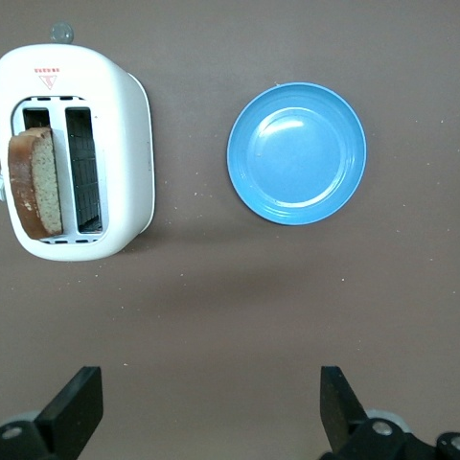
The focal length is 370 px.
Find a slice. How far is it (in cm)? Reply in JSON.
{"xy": [34, 181], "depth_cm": 33.1}
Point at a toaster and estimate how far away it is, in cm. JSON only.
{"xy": [65, 88], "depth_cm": 36.3}
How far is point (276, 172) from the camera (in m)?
0.546
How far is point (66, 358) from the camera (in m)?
0.599
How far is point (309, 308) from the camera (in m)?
0.604
